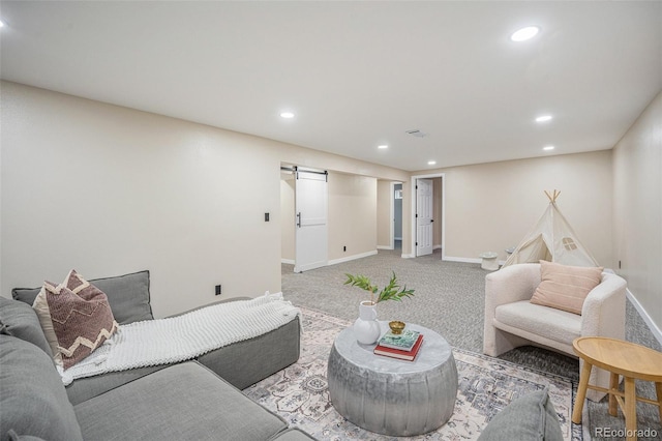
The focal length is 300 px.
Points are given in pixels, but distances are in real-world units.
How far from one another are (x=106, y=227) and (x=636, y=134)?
19.5 ft

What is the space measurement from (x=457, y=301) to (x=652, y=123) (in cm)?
275

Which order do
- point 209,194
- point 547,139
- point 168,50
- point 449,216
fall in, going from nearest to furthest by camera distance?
1. point 168,50
2. point 209,194
3. point 547,139
4. point 449,216

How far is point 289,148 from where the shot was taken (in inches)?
182

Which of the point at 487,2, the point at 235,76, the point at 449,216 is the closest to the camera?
the point at 487,2

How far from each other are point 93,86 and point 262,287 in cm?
285

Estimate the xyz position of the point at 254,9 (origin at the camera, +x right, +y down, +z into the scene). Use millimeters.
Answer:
(-400, -1106, 1597)

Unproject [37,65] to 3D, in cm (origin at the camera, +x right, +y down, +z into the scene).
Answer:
(-207, -109, 215)

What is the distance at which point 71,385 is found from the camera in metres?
1.51

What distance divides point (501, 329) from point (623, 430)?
89 centimetres

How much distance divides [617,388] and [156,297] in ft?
12.5

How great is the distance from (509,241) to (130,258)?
6.84 m

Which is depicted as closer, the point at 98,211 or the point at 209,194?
the point at 98,211

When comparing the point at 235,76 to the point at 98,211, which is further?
the point at 98,211

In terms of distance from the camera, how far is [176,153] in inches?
133

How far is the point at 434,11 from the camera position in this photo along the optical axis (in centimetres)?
161

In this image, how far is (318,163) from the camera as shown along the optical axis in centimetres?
511

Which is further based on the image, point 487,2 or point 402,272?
point 402,272

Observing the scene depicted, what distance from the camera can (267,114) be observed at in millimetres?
3246

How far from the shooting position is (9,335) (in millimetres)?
1228

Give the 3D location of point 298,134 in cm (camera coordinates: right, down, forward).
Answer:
(-44, -115, 406)

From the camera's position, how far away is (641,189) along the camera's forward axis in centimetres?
341

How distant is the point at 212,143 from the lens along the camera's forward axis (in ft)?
12.2
